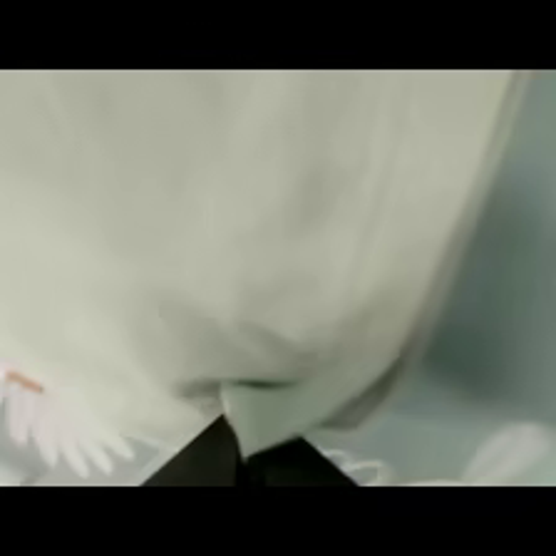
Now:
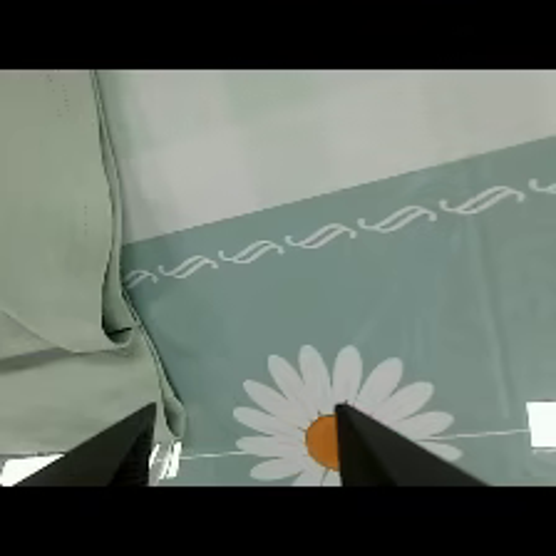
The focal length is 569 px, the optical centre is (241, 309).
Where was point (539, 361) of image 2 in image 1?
out of view
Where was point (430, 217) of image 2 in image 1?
out of view
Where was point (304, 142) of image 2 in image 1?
out of view
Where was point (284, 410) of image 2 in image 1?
out of view
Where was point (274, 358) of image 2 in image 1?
out of view
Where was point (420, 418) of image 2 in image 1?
out of view
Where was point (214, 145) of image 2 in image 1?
out of view
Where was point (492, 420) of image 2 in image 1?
out of view
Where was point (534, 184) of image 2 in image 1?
out of view
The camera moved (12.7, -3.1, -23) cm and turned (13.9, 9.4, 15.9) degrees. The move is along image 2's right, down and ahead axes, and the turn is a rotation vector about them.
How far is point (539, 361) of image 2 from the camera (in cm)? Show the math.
Match in image 1: out of view, so can't triangulate
Estimated depth: about 26.7 cm
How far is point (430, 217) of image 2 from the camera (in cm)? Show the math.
Match in image 1: out of view, so can't triangulate
Estimated depth: about 25.3 cm
